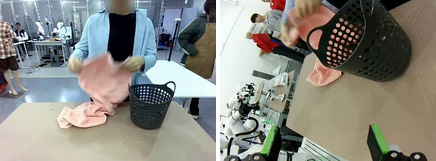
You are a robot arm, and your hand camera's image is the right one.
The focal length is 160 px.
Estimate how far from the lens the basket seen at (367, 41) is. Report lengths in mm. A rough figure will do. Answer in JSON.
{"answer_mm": 325}
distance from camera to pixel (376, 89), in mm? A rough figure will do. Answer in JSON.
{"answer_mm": 518}
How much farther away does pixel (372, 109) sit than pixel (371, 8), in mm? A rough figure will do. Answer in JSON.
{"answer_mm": 182}
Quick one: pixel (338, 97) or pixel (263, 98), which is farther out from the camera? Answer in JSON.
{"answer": "pixel (263, 98)"}
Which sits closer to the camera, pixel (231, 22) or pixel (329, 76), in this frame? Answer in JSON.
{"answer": "pixel (329, 76)"}
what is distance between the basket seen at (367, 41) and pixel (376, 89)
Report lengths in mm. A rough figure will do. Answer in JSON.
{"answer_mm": 238}
